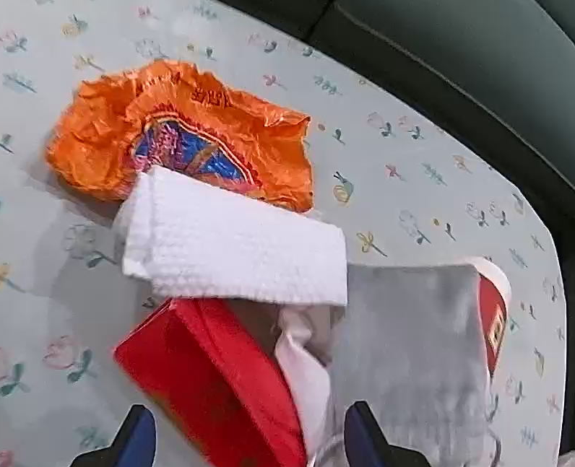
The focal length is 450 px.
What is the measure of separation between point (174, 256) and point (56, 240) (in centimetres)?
7.0

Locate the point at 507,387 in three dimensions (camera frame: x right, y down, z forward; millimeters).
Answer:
(152, 98, 263)

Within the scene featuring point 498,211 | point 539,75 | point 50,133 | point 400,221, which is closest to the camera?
point 50,133

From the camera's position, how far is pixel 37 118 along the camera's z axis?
0.202 meters

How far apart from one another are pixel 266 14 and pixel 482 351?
2.072 feet

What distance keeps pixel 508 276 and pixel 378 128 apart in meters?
0.146

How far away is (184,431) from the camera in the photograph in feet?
0.564

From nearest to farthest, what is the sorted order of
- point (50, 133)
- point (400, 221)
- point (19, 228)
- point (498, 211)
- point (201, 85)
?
point (19, 228), point (50, 133), point (201, 85), point (400, 221), point (498, 211)

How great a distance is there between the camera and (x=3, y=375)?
0.488 ft

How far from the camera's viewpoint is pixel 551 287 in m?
0.331

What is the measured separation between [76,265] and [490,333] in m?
0.208

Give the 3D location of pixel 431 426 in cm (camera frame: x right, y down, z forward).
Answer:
(6.1, 7.7, 16.5)

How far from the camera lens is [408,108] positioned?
331 mm

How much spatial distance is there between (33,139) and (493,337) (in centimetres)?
25.8

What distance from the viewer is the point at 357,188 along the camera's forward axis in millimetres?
271

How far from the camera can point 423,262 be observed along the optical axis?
10.66 inches

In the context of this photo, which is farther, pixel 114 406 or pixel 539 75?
pixel 539 75

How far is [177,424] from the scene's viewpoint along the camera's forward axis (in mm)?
172

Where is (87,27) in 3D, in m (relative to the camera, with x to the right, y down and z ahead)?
(-0.121, -0.136, 0.240)

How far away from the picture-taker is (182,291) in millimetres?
153

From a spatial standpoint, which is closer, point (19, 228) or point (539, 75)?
point (19, 228)

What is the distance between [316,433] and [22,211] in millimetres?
164
